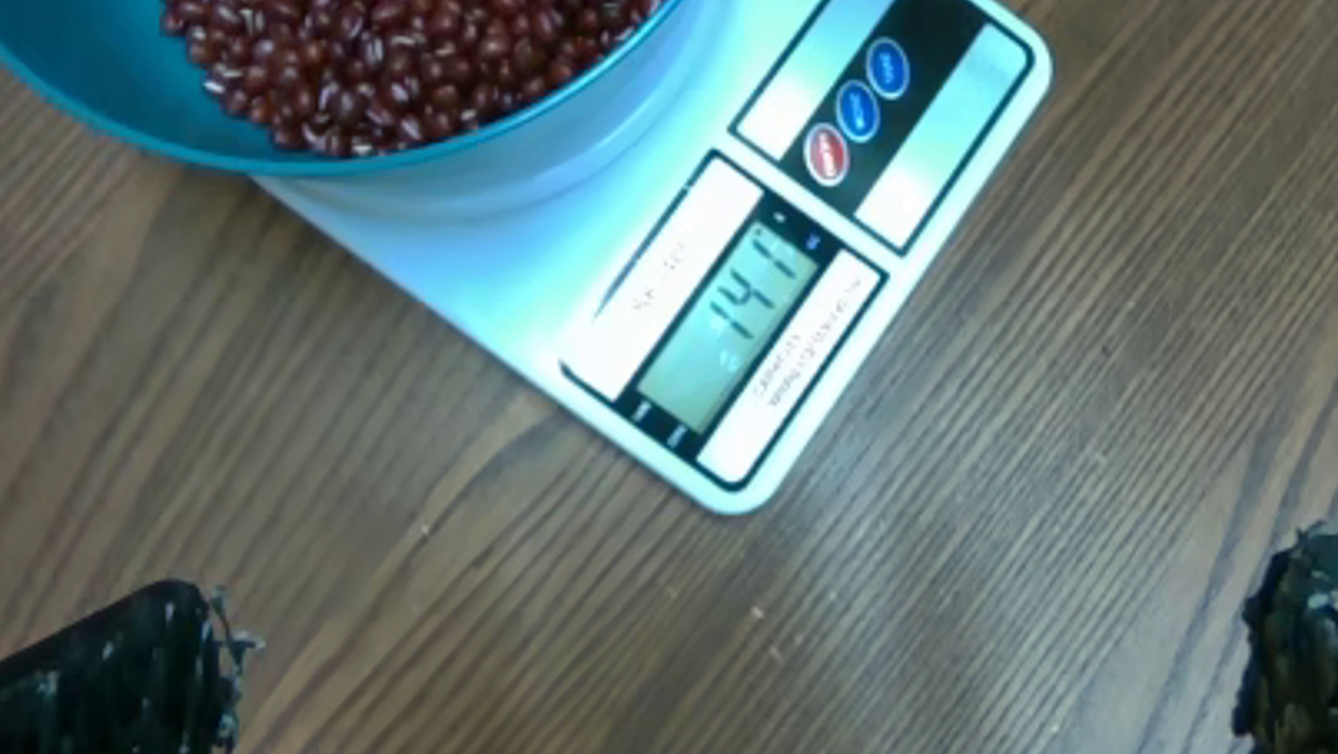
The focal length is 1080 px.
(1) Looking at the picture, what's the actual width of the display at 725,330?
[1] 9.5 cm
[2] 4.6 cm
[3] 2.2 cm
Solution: [3]
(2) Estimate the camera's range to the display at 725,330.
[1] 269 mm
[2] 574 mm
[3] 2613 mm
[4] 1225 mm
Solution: [1]
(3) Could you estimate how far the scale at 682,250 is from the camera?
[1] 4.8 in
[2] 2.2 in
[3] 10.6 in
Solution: [3]
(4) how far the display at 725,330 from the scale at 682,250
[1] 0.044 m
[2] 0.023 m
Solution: [2]
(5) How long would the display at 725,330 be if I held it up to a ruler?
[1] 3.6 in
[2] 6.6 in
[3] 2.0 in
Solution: [3]
